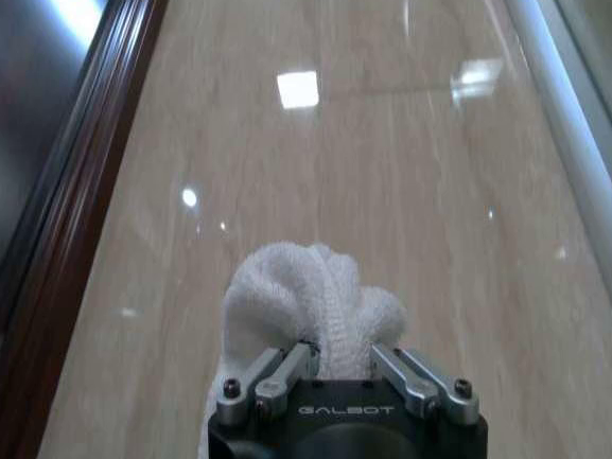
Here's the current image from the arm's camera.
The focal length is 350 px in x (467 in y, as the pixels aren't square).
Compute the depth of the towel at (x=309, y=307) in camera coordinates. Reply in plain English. The range from the camera to the towel at (x=309, y=307) is 20.4 centimetres.
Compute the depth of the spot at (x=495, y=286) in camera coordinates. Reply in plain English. The range from the camera to the spot at (x=495, y=286) is 31.8 centimetres.
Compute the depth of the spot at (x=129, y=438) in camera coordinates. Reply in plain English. The range from the camera to the spot at (x=129, y=438) is 30.5 centimetres.
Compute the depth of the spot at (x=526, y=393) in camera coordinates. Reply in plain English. The range from the camera to the spot at (x=526, y=393) is 28.0 centimetres.
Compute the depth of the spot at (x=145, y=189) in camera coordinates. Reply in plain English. The range from the camera to the spot at (x=145, y=189) is 41.3 centimetres.
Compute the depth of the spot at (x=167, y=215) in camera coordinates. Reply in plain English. The range from the camera to the spot at (x=167, y=215) is 39.5 centimetres.
